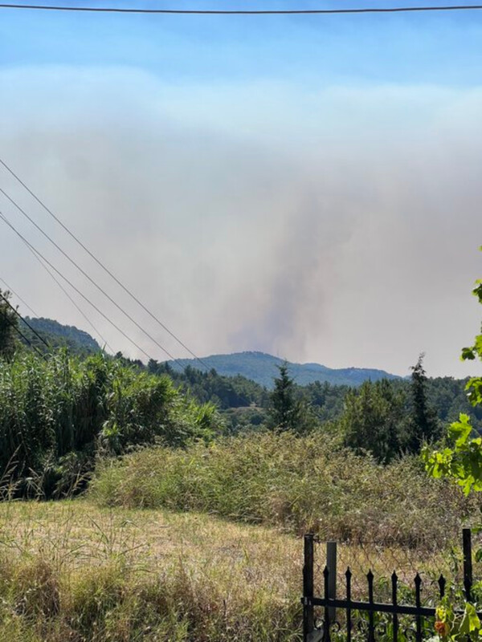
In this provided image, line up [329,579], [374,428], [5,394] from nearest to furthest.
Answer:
[329,579] → [5,394] → [374,428]

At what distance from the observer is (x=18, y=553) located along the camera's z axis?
623cm

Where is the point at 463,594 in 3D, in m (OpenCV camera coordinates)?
(1.45, 1.78, 4.82)

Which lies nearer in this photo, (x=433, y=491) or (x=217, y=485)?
(x=433, y=491)

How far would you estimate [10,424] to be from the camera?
14.0 metres

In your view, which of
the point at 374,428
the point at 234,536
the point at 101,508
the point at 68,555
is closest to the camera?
the point at 68,555

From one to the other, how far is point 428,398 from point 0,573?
4949 cm

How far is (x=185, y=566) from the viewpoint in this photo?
614 cm

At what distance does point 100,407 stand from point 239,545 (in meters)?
7.59

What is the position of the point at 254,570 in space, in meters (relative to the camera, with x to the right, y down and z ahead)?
(0.11, 2.03, 6.03)

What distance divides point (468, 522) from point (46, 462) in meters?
7.41

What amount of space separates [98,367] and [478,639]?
12.7 metres

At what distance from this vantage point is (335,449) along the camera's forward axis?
38.5 ft

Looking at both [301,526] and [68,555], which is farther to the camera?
[301,526]

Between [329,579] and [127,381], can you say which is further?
[127,381]

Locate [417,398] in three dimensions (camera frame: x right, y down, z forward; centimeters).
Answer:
(1212, 533, 5097)

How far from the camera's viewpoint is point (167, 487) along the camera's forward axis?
10742 mm

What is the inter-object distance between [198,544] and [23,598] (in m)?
2.28

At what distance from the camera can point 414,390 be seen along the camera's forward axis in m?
51.1

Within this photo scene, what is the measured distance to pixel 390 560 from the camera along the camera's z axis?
6.89 m

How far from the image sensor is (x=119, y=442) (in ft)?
46.3

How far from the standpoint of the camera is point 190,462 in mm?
11469

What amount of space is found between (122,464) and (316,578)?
22.3 feet
